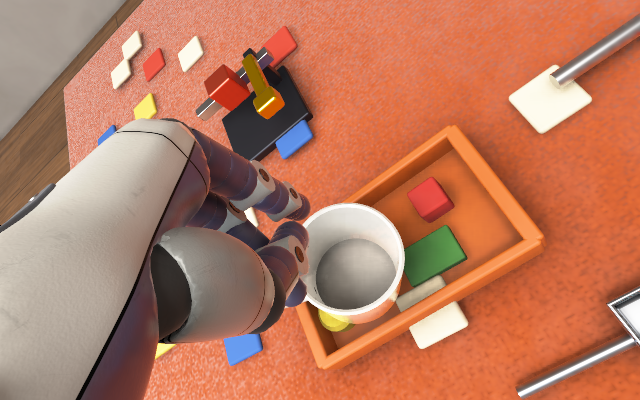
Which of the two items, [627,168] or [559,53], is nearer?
[627,168]

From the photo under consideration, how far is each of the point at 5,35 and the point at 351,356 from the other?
317.6cm

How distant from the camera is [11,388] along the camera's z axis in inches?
2.39

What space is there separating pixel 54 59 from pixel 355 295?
319.1 centimetres

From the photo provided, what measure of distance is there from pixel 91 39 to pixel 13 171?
1.03 metres

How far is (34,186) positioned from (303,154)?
2.72m

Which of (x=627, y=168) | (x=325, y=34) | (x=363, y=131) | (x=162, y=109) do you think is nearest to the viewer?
(x=627, y=168)

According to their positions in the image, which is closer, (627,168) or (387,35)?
(627,168)

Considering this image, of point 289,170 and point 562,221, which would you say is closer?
point 562,221

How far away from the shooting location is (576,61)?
14.30 inches

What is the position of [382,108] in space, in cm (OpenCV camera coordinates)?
(7.1, -10.4, 48.3)

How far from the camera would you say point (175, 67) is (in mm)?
741

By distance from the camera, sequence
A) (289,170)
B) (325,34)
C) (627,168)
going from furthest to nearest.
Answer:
1. (325,34)
2. (289,170)
3. (627,168)

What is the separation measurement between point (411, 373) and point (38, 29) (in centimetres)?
316.4

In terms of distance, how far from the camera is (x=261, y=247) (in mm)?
176

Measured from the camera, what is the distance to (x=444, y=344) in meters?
0.37

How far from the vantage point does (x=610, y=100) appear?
36.0cm

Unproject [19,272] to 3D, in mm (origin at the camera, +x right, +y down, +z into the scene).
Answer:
(-50, 12, 70)

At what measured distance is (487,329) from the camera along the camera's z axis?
359 millimetres

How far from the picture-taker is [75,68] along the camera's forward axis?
281.7 cm

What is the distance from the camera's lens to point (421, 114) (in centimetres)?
45.3

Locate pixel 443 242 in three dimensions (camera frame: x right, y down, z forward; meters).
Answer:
(0.112, 0.038, 0.385)

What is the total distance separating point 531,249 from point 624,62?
18.6 cm
